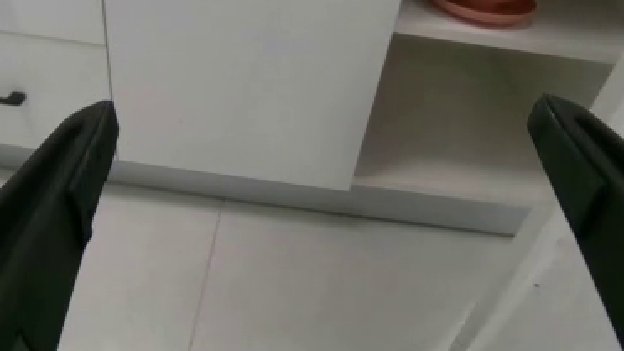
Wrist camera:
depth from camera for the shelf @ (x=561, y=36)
30.9in

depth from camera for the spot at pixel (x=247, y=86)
30.7in

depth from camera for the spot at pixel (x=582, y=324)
36.2in

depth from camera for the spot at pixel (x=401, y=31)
29.4in

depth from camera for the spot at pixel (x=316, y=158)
33.8in

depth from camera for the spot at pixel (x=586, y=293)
37.8in

